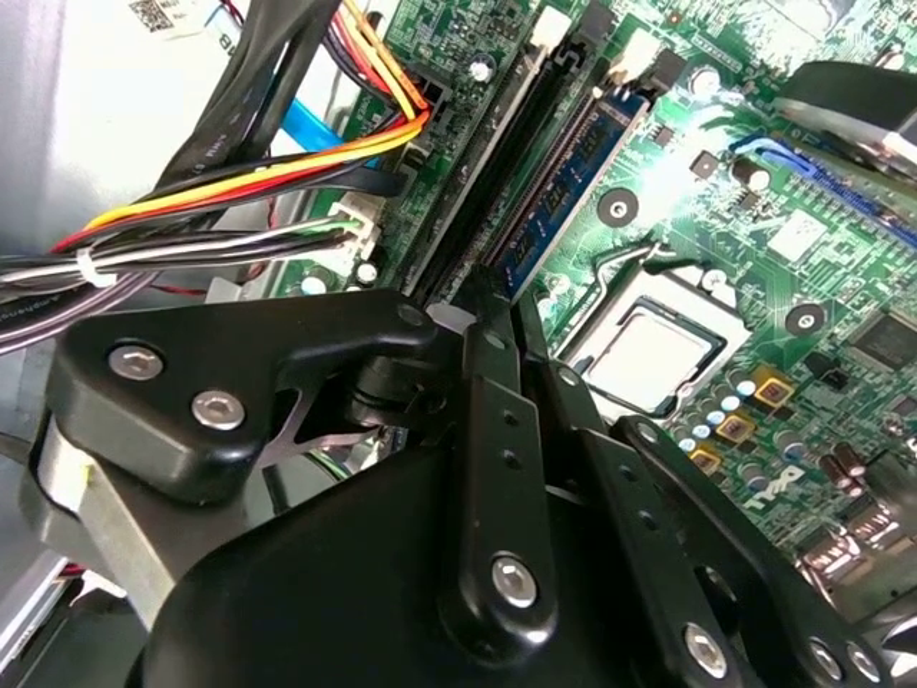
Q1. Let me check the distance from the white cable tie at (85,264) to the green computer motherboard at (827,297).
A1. The direct distance between the white cable tie at (85,264) and the green computer motherboard at (827,297) works out to 21 centimeters.

